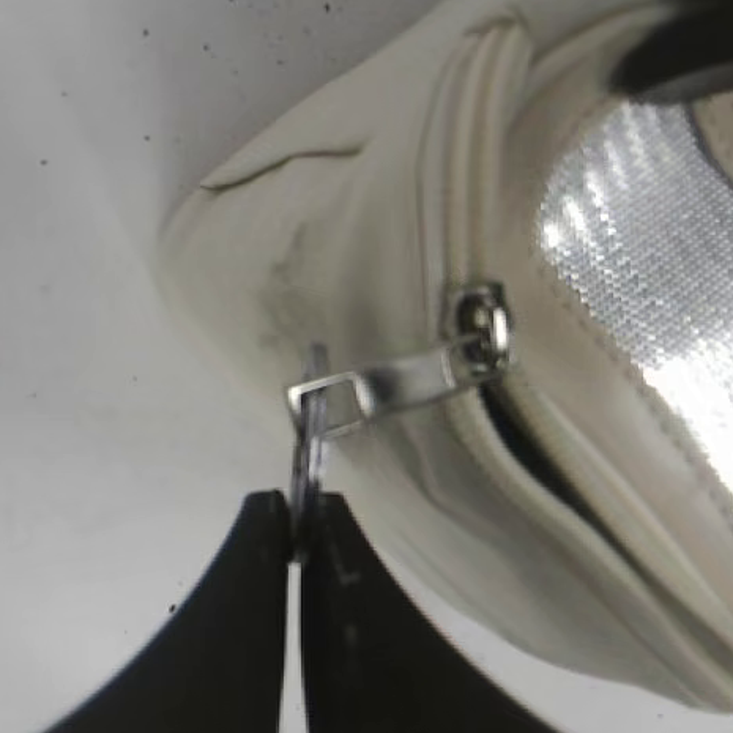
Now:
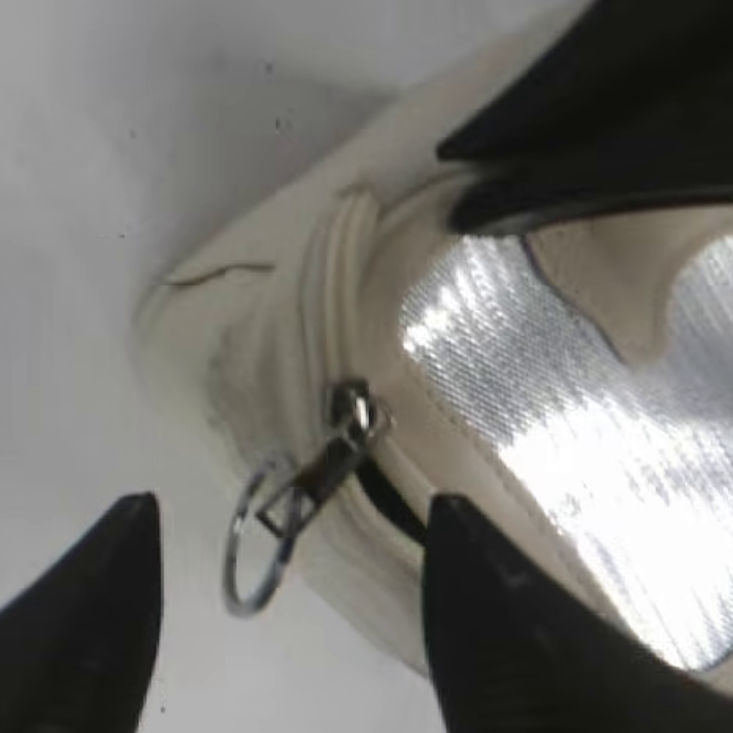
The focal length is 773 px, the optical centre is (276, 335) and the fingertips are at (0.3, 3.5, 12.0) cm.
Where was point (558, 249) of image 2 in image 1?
out of view
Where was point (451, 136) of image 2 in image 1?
out of view
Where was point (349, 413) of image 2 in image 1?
[478, 329]
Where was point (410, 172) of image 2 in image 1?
[573, 3]
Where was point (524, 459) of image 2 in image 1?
[684, 393]
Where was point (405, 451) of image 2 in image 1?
[540, 383]
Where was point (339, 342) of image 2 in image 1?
[470, 231]
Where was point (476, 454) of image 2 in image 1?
[627, 385]
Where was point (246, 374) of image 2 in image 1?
[325, 278]
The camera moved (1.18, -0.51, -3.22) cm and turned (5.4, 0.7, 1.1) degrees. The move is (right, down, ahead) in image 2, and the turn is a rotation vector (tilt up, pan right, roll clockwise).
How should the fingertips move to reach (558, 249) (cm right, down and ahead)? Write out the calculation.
In image 1: out of view, so can't triangulate
Depth by eye ≈ 15.7 cm
Right of the camera = (x - centre x) * depth / focal length = (558 - 276) * 15.7 / 773 = 5.7 cm
Down from the camera = (y - centre y) * depth / focal length = (249 - 335) * 15.7 / 773 = -1.7 cm
Offset = (right, down, depth) - fingertips = (5.7, -1.7, 15.7) - (0.3, 3.5, 12.0) = (5.4, -5.2, 3.7) cm
Between the fingers? no
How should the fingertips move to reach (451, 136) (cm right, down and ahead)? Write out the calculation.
In image 1: out of view, so can't triangulate
Depth by eye ≈ 13.9 cm
Right of the camera = (x - centre x) * depth / focal length = (451 - 276) * 13.9 / 773 = 3.1 cm
Down from the camera = (y - centre y) * depth / focal length = (136 - 335) * 13.9 / 773 = -3.6 cm
Offset = (right, down, depth) - fingertips = (3.1, -3.6, 13.9) - (0.3, 3.5, 12.0) = (2.8, -7.1, 1.9) cm
Between the fingers? no
